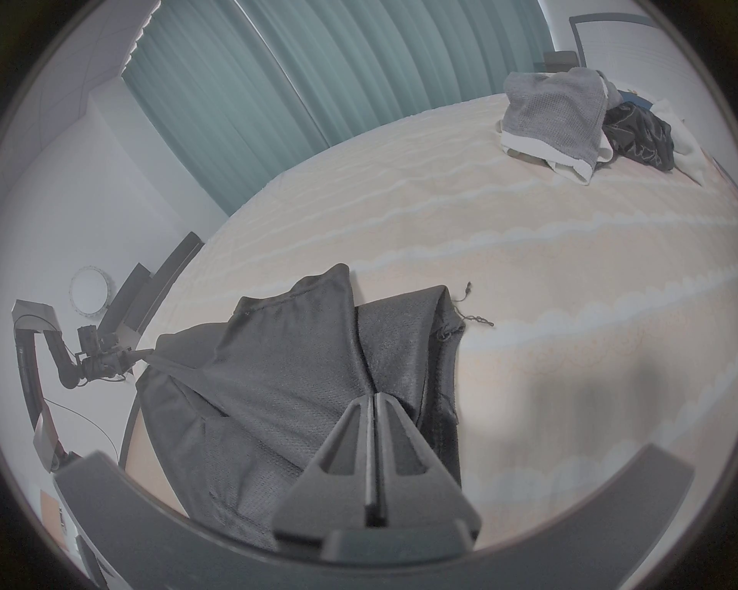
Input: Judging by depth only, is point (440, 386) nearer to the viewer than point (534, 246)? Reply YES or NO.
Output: YES
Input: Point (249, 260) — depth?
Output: About 34.0 centimetres
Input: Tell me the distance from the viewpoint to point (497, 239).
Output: About 13.5 centimetres
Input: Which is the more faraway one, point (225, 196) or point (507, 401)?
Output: Point (225, 196)
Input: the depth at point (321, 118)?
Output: About 112.5 centimetres
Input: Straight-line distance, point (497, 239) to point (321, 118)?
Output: About 163.5 centimetres
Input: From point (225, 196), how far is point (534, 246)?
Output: About 276.6 centimetres
